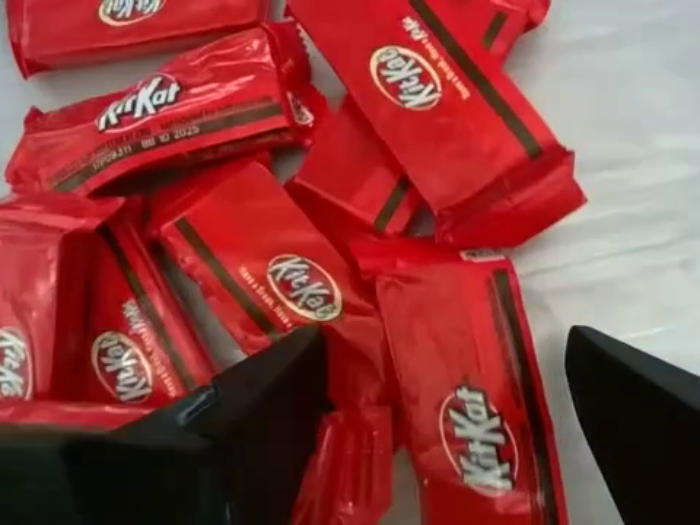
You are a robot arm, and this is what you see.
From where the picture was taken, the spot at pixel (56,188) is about 0.12 m away.
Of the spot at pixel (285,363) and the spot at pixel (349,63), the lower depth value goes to the spot at pixel (285,363).
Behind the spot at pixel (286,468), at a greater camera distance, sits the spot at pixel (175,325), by 0.03 m.
